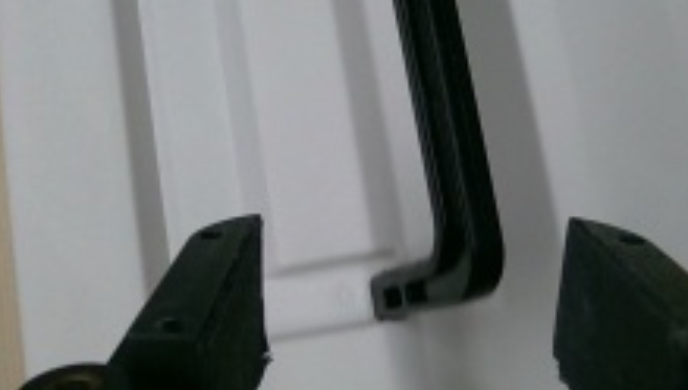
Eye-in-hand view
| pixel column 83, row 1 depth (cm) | 17.3 |
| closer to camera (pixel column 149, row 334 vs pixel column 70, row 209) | pixel column 149, row 334 |
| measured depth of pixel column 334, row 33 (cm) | 16.5 |
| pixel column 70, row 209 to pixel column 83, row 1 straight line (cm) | 5.3 |
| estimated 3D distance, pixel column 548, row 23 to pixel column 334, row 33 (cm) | 5.0 |
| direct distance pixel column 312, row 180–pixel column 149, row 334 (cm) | 9.2 |
